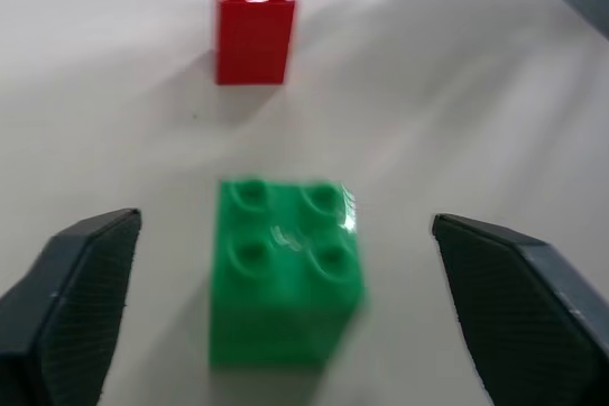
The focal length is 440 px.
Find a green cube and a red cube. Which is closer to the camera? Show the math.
Green cube: at (284, 270), depth ~ 9.2 cm
Red cube: at (254, 21), depth ~ 17.7 cm
Depths: 9.2 < 17.7
Closer: green cube
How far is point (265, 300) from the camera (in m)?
0.09
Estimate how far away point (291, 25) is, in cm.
17.8
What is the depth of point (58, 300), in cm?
6.3
